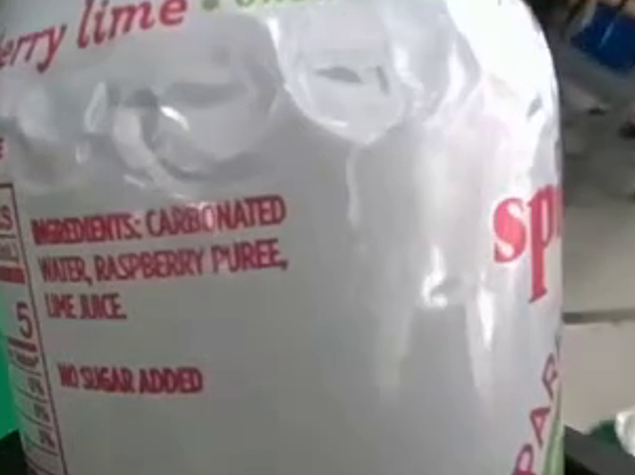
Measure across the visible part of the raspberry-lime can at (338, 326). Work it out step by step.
Real size ≈ 5.9 cm
Edge pixels: (0, 330), (559, 324)
Apparent size = √((559 − 0)² + (330 − 324)²) = 559 px
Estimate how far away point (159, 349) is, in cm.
6.3
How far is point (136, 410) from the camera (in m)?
0.065
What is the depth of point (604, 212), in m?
3.212
